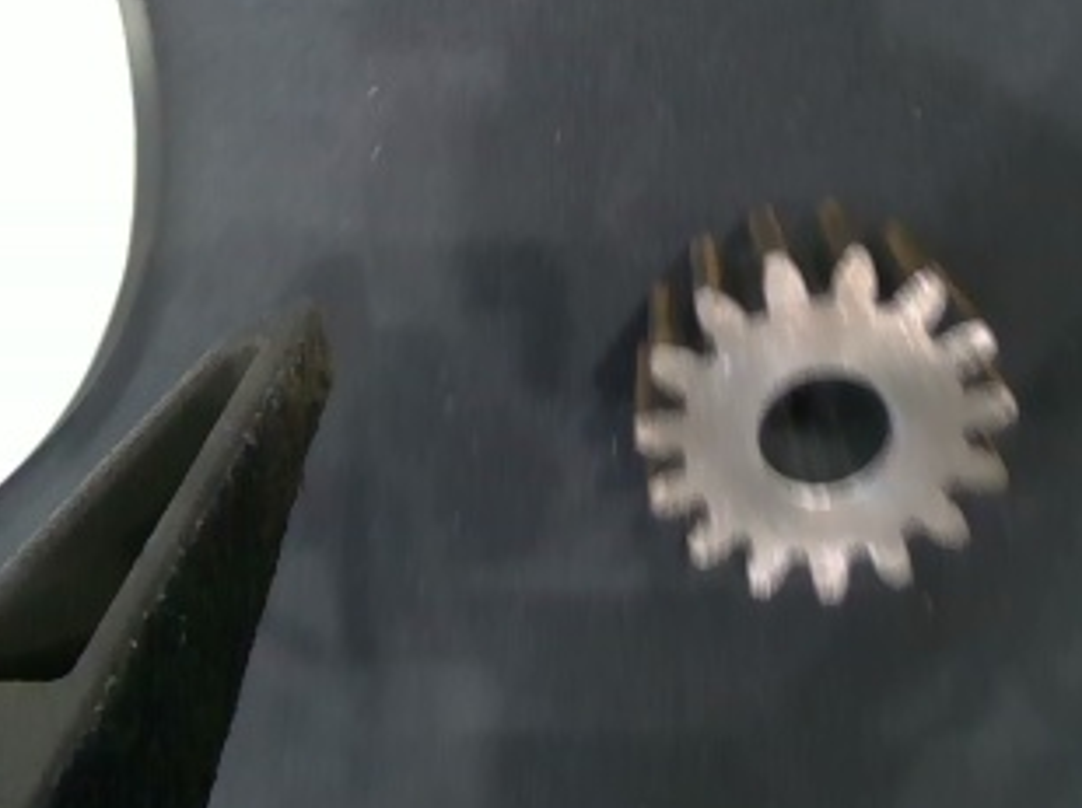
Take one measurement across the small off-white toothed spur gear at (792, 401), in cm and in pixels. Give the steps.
True size ≈ 4.1 cm
Endpoints: (643, 386), (1009, 423)
Apparent size = sqrt((1009 - 643)^2 + (423 - 386)^2) = 368 px
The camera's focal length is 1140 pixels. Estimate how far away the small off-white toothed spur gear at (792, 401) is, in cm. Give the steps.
Distance from the camera = focal length * true size / apparent size = 1140 * 4.1 / 368 = 12.7 cm
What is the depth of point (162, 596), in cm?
8.4
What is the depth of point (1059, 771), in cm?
17.6
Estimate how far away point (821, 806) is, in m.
0.179
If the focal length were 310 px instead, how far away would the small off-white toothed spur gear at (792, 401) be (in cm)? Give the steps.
Distance from the camera = focal length * true size / apparent size = 310 * 4.1 / 368 = 3.5 cm
